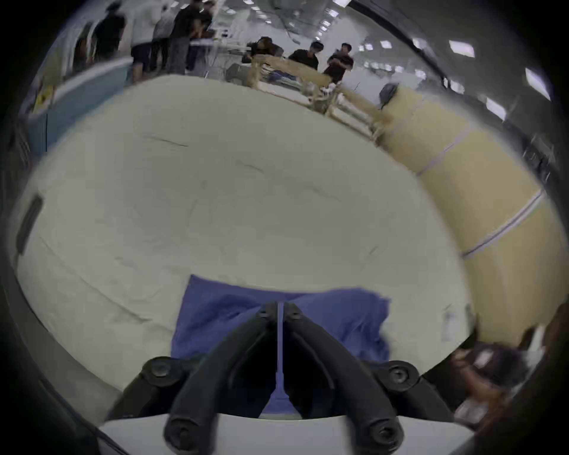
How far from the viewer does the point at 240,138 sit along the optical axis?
1.320 feet

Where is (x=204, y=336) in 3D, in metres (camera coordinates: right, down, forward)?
(-0.097, 0.130, 0.162)

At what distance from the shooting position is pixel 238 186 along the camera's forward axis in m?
0.310

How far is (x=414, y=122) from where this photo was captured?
1463 mm

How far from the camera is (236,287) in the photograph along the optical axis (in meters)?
0.211

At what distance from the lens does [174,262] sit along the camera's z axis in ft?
0.666

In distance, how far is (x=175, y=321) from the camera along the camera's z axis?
0.162 meters

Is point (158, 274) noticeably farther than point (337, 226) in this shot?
No

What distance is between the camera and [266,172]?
1.161 ft

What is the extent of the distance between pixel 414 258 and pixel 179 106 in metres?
0.918

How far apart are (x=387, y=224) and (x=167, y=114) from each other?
0.763m

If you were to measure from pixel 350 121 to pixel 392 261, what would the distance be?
1303mm

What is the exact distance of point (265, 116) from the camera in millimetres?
530

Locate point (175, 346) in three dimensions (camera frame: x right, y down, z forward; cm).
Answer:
(-13.4, 14.5, 14.5)

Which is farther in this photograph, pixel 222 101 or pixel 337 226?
pixel 222 101

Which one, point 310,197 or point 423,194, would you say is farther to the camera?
point 423,194

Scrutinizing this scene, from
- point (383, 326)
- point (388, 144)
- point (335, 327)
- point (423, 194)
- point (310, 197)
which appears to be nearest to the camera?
point (335, 327)

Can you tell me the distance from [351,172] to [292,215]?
28.9cm

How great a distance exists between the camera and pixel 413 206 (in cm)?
52.2

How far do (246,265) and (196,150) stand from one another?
297mm

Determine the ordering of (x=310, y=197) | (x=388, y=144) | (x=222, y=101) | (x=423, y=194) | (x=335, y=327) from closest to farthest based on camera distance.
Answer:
(x=335, y=327) < (x=310, y=197) < (x=222, y=101) < (x=423, y=194) < (x=388, y=144)

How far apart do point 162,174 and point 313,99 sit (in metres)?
1.375

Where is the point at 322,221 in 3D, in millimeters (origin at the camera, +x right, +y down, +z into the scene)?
(75, -14, 326)
